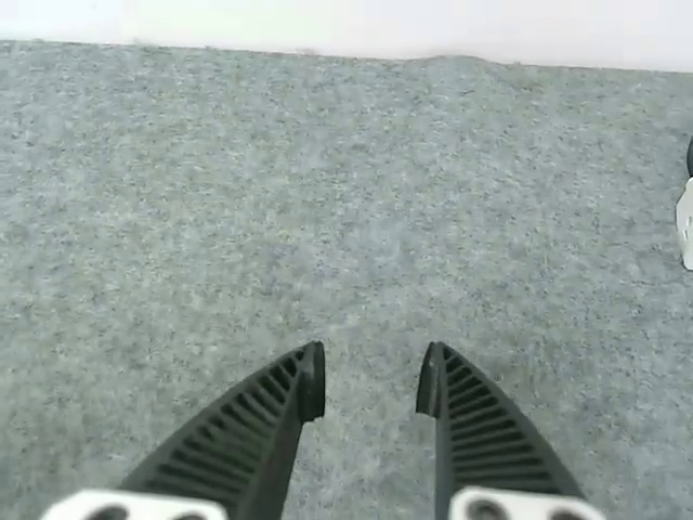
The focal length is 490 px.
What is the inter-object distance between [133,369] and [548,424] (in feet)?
0.65

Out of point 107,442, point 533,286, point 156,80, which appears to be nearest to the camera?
point 107,442

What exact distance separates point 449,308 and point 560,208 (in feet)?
0.35

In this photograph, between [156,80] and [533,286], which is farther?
[156,80]

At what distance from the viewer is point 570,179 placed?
32.1 centimetres

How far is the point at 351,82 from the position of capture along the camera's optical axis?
36.6 cm

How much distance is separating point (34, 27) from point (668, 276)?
474 mm

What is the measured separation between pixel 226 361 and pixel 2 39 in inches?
13.24

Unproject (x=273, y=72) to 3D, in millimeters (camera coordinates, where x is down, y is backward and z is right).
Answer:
(-142, -369, -62)

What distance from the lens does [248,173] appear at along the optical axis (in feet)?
1.04

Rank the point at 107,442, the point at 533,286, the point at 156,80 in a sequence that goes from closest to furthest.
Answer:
the point at 107,442 → the point at 533,286 → the point at 156,80

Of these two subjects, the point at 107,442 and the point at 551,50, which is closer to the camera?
the point at 107,442

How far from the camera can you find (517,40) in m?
0.38

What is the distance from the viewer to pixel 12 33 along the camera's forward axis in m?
0.37

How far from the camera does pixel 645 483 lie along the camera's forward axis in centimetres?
22.0

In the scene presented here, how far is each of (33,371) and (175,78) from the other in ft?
0.74

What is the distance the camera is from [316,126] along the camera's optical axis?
341 mm

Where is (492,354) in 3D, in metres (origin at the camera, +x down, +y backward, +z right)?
(0.048, -0.251, 0.070)

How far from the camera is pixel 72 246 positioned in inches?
10.84

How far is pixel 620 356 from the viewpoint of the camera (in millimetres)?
255

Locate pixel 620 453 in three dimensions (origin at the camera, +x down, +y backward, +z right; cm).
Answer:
(8.9, -22.8, 12.4)

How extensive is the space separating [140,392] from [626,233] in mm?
286

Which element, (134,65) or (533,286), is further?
(134,65)
